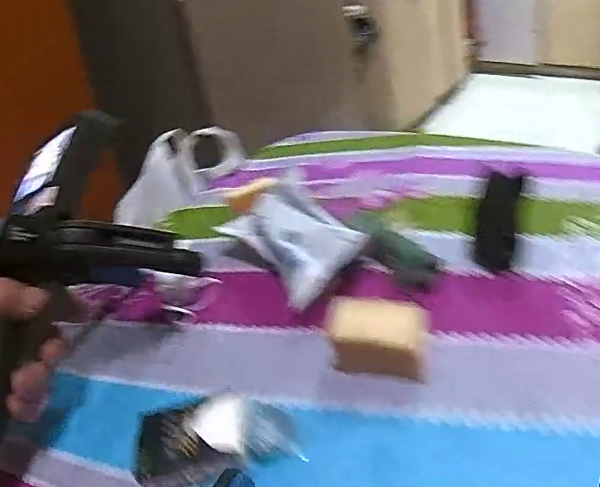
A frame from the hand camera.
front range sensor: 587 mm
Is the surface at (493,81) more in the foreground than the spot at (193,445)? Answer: no
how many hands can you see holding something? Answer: there's one hand, over at the left edge.
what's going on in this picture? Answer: it's a blurry view of a colorful striped cloth with a bunch of things scattered on it, like a tan block, some plastic packaging and a white bag, while a hand holds a black device at the left.
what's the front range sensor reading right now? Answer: it's reading 587 mm.
